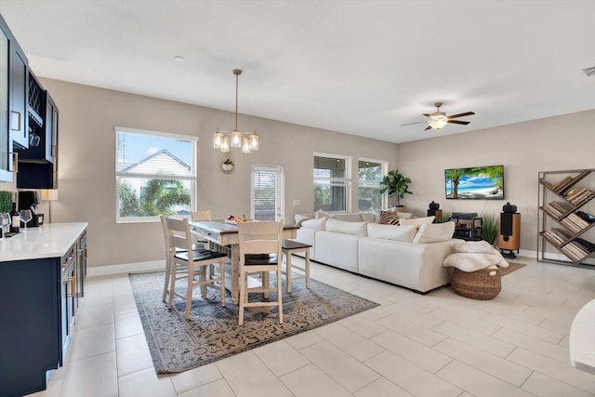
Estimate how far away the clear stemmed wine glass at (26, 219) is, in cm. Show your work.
Opposite edges: (23, 209), (25, 231)
True size ≈ 21.6 cm
Size in pixels = sqrt((25 - 23)^2 + (231 - 209)^2) = 22 px
Focal length ≈ 290 px
Depth = focal length * true size / size in pixels = 290 * 21.6 / 22 = 284.7 cm
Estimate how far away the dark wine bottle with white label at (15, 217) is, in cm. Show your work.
Opposite edges: (14, 202), (15, 233)
True size ≈ 29.4 cm
Size in pixels = sqrt((15 - 14)^2 + (233 - 202)^2) = 31 px
Depth = focal length * true size / size in pixels = 290 * 29.4 / 31 = 275.0 cm
